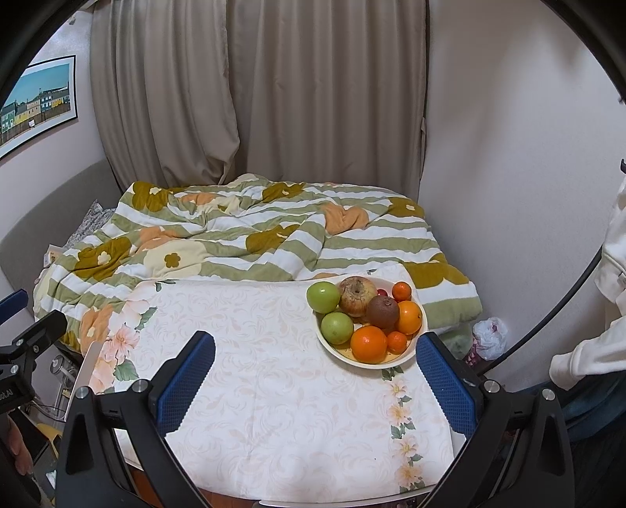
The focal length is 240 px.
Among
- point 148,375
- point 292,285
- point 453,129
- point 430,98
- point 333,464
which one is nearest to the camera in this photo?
point 333,464

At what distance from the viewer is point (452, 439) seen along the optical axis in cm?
23.7

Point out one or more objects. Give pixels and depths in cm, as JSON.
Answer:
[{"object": "bowl", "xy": [407, 358], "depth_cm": 32.8}, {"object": "fruit", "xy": [369, 344], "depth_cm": 34.0}]

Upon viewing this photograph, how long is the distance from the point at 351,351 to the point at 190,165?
142.2 cm

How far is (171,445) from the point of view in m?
0.234

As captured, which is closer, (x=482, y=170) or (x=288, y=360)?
(x=288, y=360)

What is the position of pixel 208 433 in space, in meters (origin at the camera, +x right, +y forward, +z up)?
(-0.153, 0.261, -0.242)

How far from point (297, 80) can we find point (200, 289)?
123.9 centimetres

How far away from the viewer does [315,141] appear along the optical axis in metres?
1.325

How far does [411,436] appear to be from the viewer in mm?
259

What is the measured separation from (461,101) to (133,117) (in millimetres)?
1854

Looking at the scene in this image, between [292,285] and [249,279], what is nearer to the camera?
[292,285]

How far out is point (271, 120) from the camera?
1212 mm

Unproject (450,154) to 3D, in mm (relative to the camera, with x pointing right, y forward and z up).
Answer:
(666, 940, 550)

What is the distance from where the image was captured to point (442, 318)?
0.580 meters

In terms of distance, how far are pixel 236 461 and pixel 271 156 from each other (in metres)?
1.502

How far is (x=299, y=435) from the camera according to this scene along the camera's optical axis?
0.895 feet

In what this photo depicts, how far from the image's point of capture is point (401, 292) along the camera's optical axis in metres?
0.411
